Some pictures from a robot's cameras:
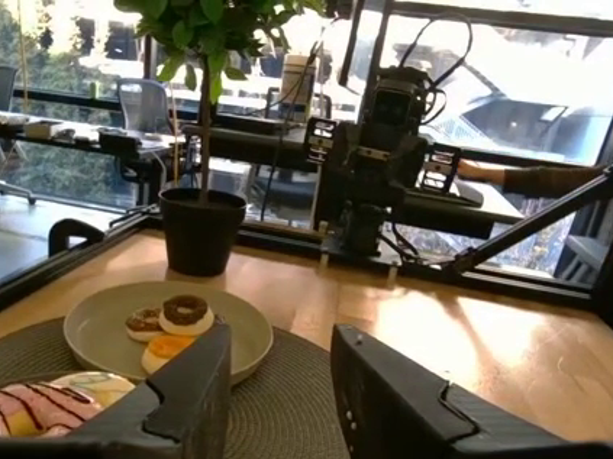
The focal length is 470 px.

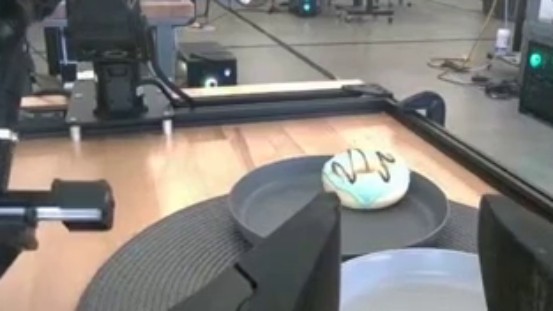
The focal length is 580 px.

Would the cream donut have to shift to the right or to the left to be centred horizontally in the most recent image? left
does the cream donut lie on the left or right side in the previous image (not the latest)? left
